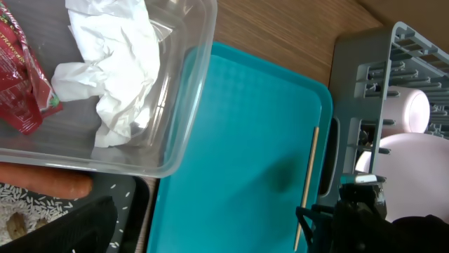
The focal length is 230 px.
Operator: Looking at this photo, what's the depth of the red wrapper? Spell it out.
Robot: Twenty-two centimetres.
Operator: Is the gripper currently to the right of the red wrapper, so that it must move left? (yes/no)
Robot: Yes.
